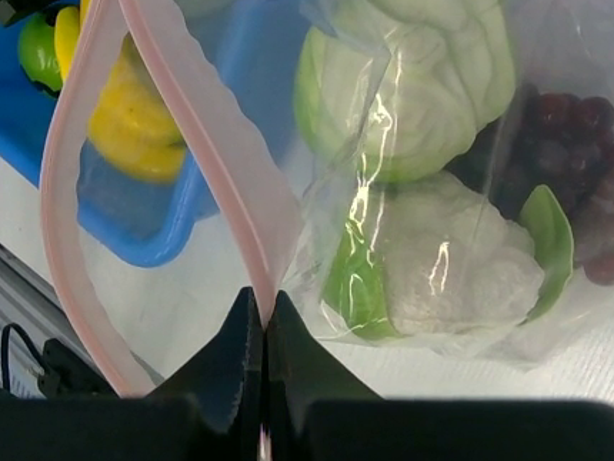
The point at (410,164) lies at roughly 24.4cm from the camera.
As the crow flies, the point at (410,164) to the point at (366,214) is 2.9cm.
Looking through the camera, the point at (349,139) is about 24.2cm away.
